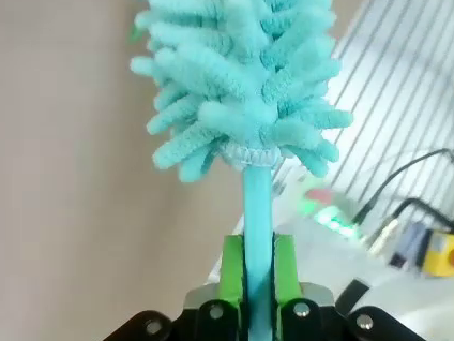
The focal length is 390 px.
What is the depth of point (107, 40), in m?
0.29
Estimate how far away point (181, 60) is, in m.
0.12
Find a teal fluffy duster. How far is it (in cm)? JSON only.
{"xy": [237, 21], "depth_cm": 11.2}
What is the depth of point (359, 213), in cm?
53.5
